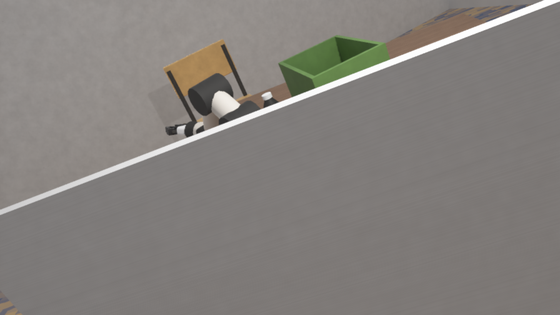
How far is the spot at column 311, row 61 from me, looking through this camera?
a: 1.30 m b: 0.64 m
a
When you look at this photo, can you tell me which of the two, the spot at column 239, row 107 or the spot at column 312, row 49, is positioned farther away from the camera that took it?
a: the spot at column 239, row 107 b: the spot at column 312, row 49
b
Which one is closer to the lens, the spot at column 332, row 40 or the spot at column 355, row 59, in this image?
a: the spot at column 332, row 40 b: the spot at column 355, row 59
b
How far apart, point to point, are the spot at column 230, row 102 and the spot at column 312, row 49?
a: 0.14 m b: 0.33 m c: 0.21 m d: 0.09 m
b
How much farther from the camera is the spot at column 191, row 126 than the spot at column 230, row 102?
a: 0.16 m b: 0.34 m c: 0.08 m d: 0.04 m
b
